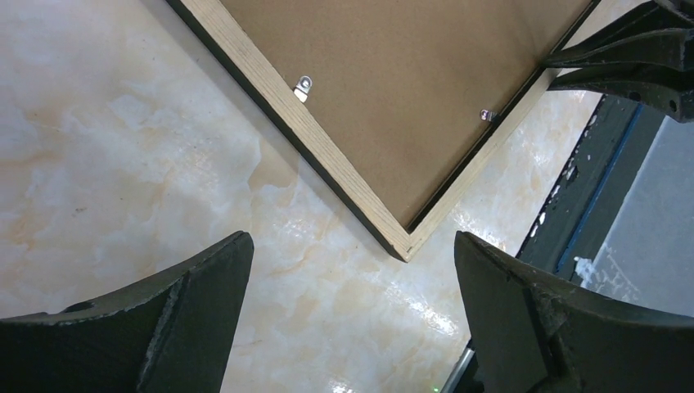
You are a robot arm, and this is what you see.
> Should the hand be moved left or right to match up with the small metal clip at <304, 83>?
left
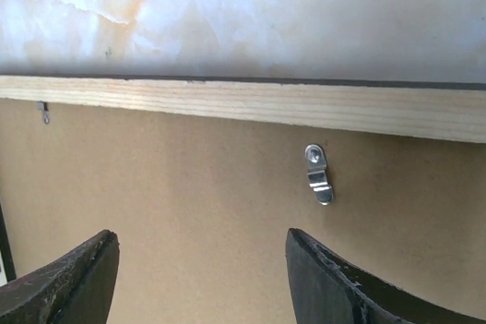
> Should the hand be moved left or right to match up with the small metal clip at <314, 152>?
right
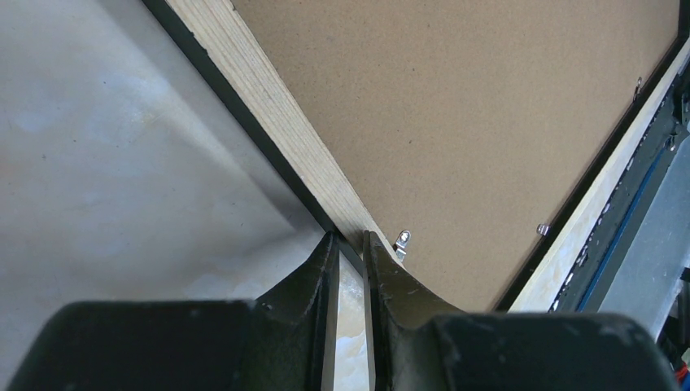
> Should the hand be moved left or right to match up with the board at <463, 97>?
right
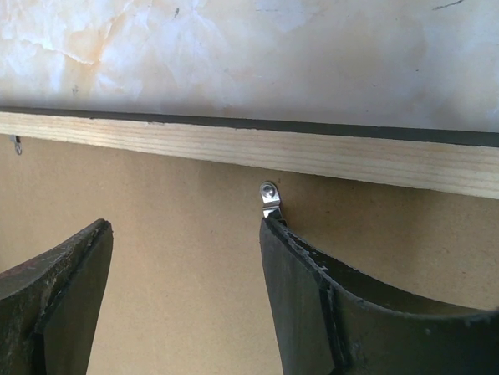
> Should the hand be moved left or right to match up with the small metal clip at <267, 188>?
right
